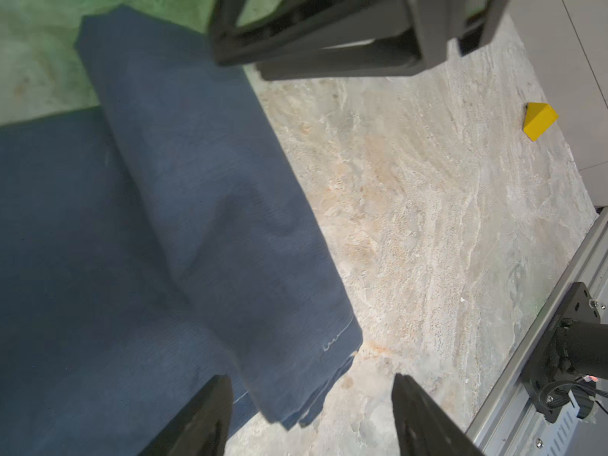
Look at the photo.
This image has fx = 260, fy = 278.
**Question:** How far ahead of the fingertips, along the gripper's axis, is the cloth @ (147, 271) in cm? No need to be exact.
**Answer:** 8

**Question:** What left-right shift would put the TCP in line with the cloth @ (147, 271) in cm? No need to be exact.
**Answer:** 11 left

